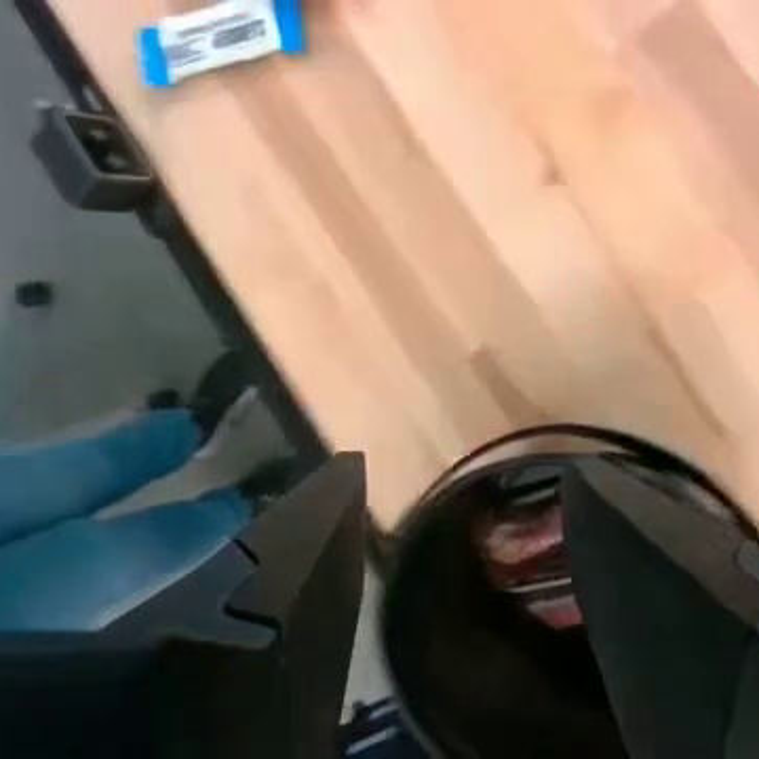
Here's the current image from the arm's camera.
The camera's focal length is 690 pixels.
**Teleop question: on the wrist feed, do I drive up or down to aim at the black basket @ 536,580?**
down

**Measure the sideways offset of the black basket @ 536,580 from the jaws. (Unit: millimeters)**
right 46 mm

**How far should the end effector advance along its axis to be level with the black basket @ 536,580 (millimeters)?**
177 mm

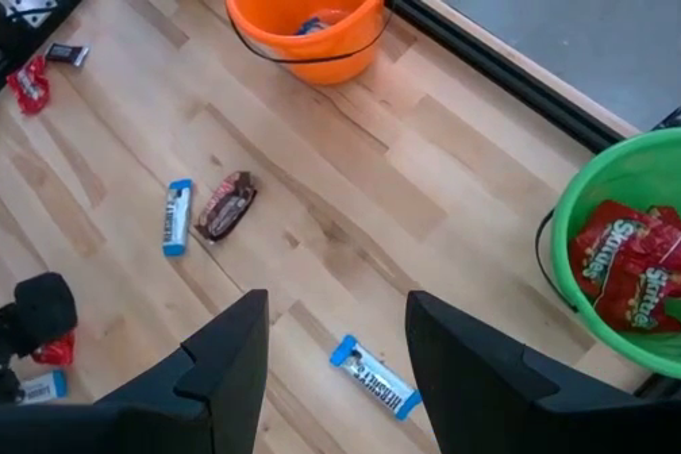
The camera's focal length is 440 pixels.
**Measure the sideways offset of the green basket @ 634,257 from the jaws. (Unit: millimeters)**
right 264 mm

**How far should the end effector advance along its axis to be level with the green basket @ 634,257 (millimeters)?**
241 mm

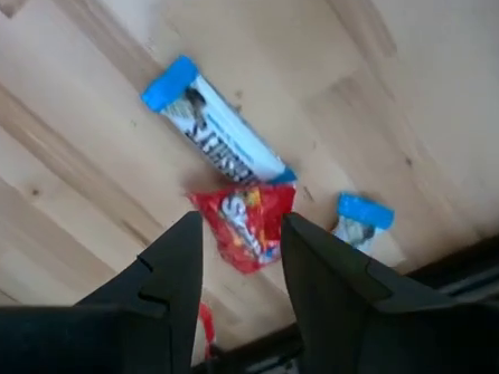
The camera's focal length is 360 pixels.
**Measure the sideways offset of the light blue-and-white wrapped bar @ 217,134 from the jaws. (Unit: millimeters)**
left 10 mm

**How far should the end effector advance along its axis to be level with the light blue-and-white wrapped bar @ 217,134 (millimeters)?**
95 mm

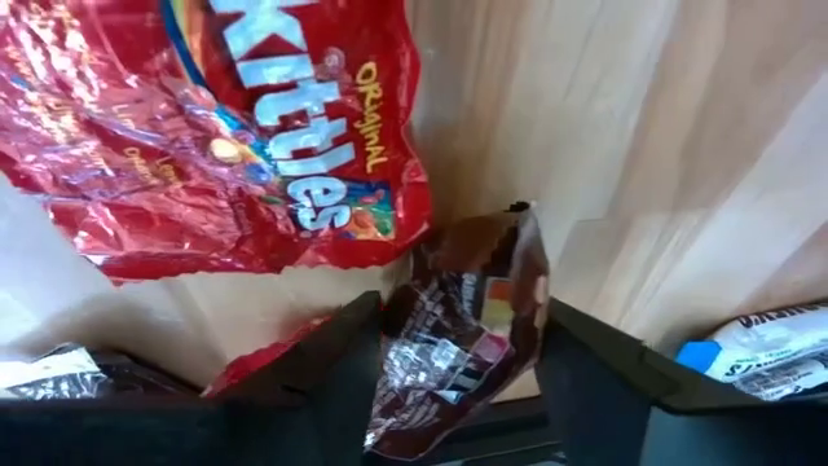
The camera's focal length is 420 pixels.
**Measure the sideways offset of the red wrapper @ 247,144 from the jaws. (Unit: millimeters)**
left 37 mm

